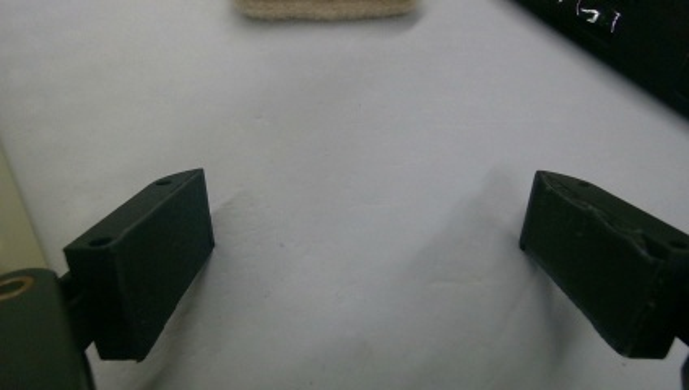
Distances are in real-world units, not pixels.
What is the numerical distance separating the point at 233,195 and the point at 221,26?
73mm

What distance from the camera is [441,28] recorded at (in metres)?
0.137

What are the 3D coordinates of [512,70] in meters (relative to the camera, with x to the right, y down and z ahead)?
(0.062, -0.046, 0.130)

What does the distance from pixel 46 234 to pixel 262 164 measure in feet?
0.208

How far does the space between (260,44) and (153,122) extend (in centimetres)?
4.8

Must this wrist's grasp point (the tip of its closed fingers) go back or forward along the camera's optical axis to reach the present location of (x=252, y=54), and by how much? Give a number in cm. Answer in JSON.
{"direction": "forward", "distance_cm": 2.2}

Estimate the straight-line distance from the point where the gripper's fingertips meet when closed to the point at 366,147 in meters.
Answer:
0.013

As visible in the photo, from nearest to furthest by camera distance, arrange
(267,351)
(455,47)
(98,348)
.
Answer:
1. (98,348)
2. (267,351)
3. (455,47)

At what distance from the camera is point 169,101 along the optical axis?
0.119 m

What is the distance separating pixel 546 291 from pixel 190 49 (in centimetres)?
14.2

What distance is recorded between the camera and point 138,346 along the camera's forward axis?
0.063 metres

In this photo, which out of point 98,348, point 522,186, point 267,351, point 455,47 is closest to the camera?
point 98,348

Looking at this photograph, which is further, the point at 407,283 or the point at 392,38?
the point at 392,38

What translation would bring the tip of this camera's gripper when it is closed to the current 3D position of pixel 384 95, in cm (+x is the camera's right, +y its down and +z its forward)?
(0.9, -3.0, 1.5)

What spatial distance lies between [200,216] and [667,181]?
5.53 inches

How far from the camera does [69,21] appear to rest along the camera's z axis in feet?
0.440

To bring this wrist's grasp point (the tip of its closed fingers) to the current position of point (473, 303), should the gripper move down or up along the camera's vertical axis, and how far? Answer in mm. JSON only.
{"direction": "down", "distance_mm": 33}

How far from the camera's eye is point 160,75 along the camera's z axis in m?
0.124

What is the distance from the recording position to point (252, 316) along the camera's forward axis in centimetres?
9.1

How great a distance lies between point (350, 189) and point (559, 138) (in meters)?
0.073

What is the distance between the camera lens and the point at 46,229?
10.0 cm

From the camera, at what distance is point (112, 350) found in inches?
2.45

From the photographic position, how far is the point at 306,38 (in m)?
0.133

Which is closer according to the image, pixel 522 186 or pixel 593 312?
pixel 593 312

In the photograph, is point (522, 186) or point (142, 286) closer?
point (142, 286)

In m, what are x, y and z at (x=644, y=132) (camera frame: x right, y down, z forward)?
(0.103, -0.022, 0.120)

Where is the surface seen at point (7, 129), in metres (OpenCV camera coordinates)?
(-0.109, -0.021, 0.113)
